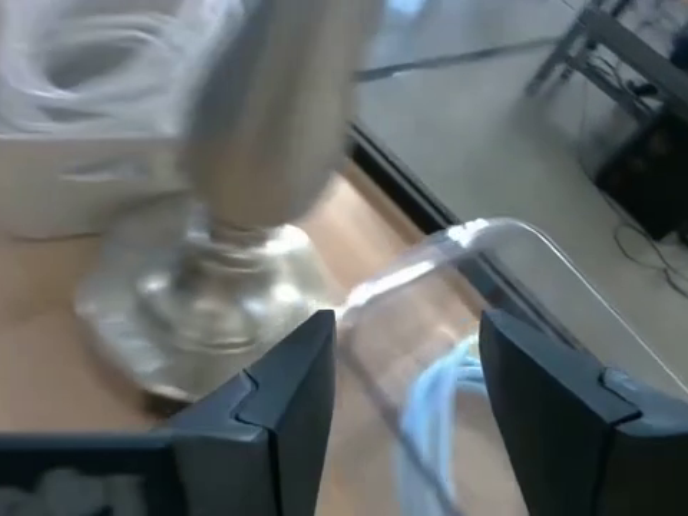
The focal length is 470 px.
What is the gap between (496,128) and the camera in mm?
2285

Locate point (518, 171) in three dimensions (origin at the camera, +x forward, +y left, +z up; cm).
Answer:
(213.1, -81.3, 40.4)

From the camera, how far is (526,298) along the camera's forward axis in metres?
0.353

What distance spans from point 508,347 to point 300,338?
41mm

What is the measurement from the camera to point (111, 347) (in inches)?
8.42

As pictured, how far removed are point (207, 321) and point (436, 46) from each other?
8.913ft

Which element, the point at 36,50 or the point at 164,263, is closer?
the point at 164,263

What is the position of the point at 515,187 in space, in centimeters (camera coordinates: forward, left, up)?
(204.6, -76.7, 31.7)

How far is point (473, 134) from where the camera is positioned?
7.190ft

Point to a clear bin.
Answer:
[492, 244]

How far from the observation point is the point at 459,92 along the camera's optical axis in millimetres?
2374

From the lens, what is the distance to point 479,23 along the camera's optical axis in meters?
3.025

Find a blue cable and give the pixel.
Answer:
(435,409)

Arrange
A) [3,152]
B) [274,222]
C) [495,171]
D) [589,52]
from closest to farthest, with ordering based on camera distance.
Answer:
[274,222]
[3,152]
[495,171]
[589,52]

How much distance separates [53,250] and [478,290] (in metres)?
0.280

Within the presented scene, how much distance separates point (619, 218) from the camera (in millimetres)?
2167

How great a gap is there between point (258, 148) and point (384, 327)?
0.606 feet

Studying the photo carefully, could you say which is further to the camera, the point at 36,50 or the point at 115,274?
the point at 36,50

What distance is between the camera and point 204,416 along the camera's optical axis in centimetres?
6.1
